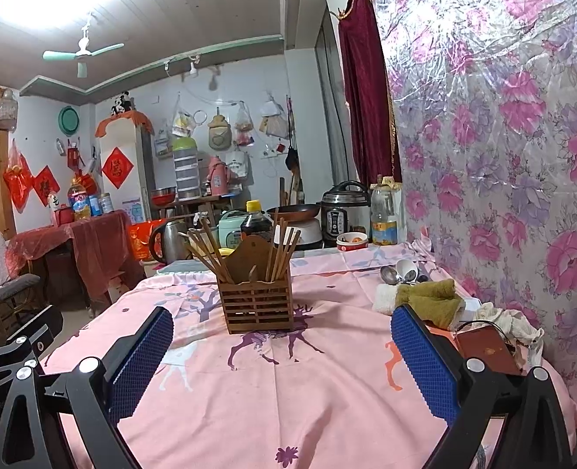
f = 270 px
[INFO] sensor-to-slatted wooden utensil holder at 258,306 distance: 0.54 m.
[INFO] the brown box at 487,350 camera distance: 0.29 m.
[INFO] the pink deer-print cloth at 282,389 range from camera: 0.36 m.
[INFO] the point at 288,187 or the point at 269,225 in front: The point at 269,225.
